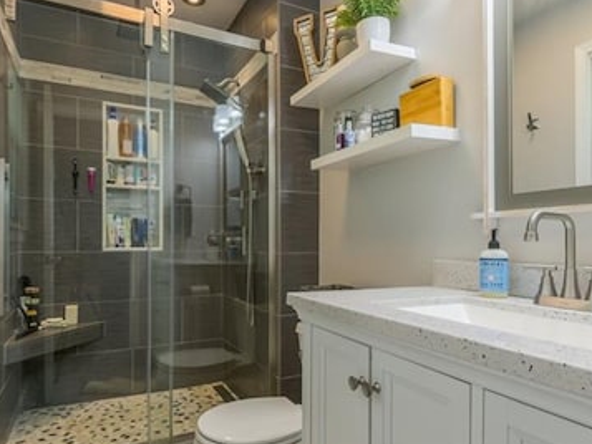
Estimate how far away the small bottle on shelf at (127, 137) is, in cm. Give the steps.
Edge pixels: (126, 117), (126, 157)
Physical size ≈ 24.3 cm
Apparent size = 157 - 117 = 40 px
Focal length ≈ 420 px
Depth = focal length × physical size / apparent size = 420 × 24.3 / 40 = 255.2 cm
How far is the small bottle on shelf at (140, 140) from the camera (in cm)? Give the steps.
Edge pixels: (141, 120), (141, 157)
Physical size ≈ 22.4 cm
Apparent size = 157 - 120 = 37 px
Depth = focal length × physical size / apparent size = 420 × 22.4 / 37 = 254.3 cm
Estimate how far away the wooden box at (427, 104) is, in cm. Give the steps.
Edge pixels: (398, 101), (455, 101)
Physical size ≈ 18.8 cm
Apparent size = 455 - 398 = 57 px
Depth = focal length × physical size / apparent size = 420 × 18.8 / 57 = 138.5 cm
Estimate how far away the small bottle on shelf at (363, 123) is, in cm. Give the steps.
Edge pixels: (364, 108), (363, 142)
Physical size ≈ 13.4 cm
Apparent size = √((364 - 363)² + (142 - 108)²) = 34 px
Depth = focal length × physical size / apparent size = 420 × 13.4 / 34 = 165.5 cm
